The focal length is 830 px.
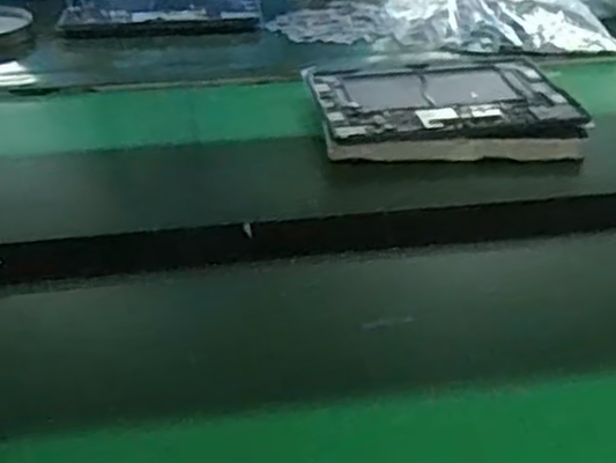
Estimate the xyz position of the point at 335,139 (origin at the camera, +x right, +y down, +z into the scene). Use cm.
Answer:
(2.5, -8.3, 75.9)

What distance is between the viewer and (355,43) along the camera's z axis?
3.288 feet

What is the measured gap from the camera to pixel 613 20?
105.6cm

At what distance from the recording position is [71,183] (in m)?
0.868

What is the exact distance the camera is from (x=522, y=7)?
983 mm

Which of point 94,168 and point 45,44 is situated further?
point 45,44

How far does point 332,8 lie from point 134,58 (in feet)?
0.891

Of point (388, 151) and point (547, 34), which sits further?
point (547, 34)

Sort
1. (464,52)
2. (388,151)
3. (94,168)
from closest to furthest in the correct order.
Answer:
1. (388,151)
2. (94,168)
3. (464,52)

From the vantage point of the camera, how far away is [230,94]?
89.0 centimetres

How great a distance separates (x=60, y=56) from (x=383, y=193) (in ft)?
1.473

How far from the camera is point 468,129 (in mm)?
788

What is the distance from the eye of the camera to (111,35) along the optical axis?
3.338ft

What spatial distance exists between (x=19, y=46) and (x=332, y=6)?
40.2 centimetres

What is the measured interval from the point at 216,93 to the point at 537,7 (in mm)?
395

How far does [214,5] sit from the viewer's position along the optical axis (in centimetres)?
106.2

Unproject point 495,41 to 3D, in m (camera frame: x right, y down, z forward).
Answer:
(0.216, -0.219, 0.970)

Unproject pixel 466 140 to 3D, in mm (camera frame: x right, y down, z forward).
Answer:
(147, -84, 775)

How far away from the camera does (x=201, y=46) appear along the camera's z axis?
1.049 metres

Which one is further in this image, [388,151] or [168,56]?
[168,56]

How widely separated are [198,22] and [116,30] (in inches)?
3.94

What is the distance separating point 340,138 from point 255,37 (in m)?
0.347

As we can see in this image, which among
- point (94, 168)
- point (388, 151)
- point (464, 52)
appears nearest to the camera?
point (388, 151)
